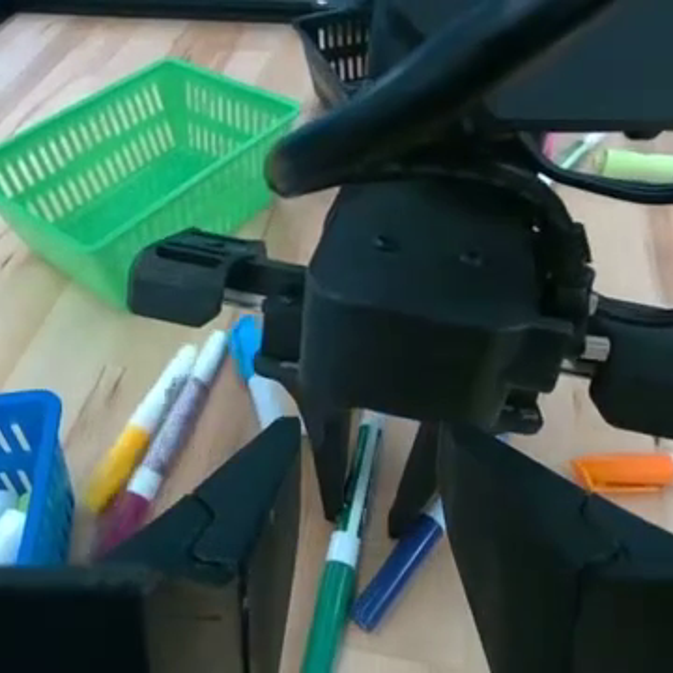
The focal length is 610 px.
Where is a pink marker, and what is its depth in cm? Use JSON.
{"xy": [137, 492], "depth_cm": 24.6}
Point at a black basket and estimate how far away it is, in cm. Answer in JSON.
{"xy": [333, 30], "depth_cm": 44.0}
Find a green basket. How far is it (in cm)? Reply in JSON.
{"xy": [133, 169], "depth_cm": 38.3}
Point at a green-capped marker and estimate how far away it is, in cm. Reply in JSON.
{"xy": [337, 589], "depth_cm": 21.5}
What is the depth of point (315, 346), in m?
0.130
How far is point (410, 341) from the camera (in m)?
0.124
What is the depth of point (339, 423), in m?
0.221
